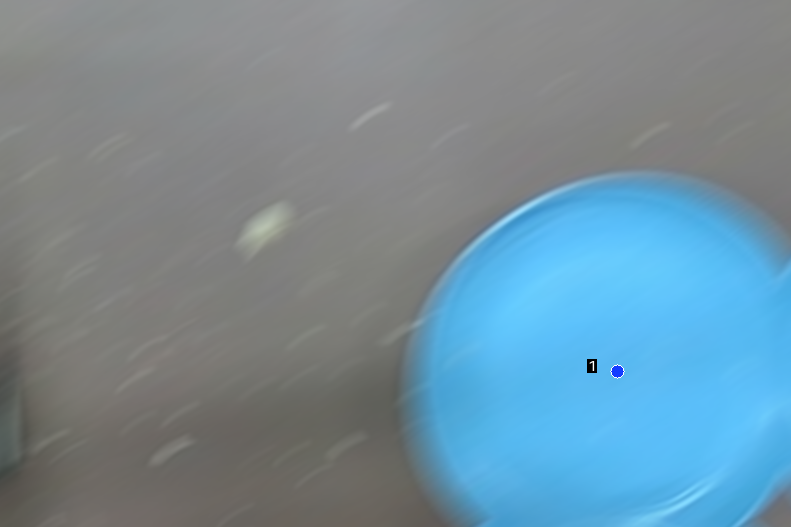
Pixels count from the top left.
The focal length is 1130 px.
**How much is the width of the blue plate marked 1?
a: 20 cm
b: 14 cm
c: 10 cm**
a

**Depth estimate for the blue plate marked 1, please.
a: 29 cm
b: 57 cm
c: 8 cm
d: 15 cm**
b

